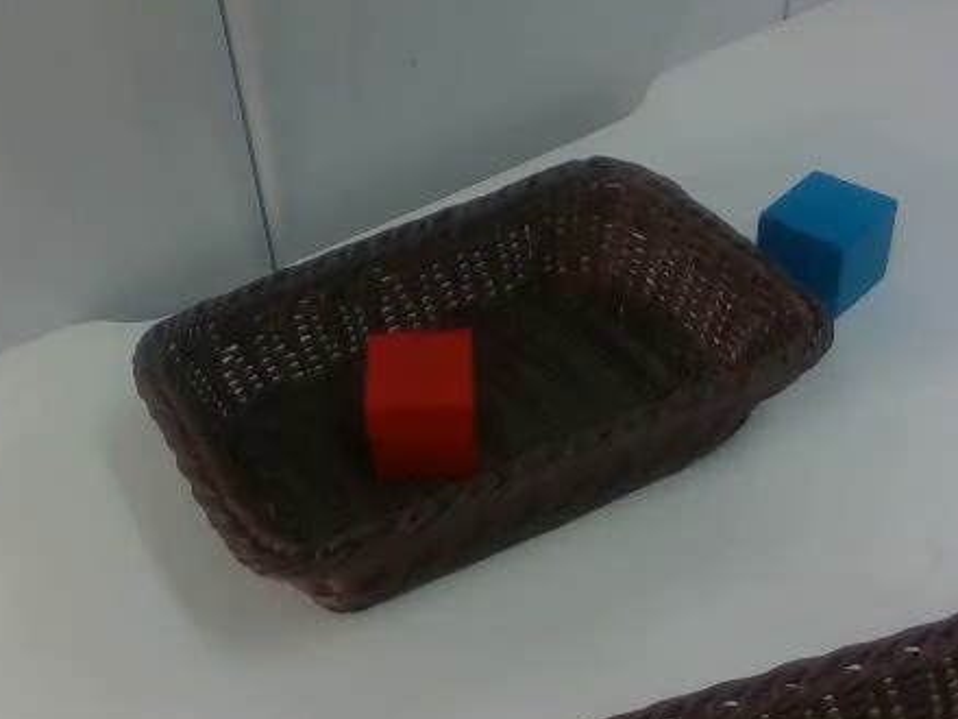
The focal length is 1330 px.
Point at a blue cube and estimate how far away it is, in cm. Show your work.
Location: (832, 238)
Endpoints: (791, 189), (883, 278)
Size in pixels = √((883 - 791)² + (278 - 189)²) = 128 px
Actual size ≈ 6.9 cm
Depth = focal length × actual size / size in pixels = 1330 × 6.9 / 128 = 71.7 cm
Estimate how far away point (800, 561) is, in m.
0.592
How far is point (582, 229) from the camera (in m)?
0.716
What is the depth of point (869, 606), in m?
0.571
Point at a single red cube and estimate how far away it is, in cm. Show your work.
Location: (423, 404)
Endpoints: (421, 330), (421, 478)
Size in pixels = 478 - 330 = 148 px
Actual size ≈ 7.0 cm
Depth = focal length × actual size / size in pixels = 1330 × 7.0 / 148 = 62.9 cm
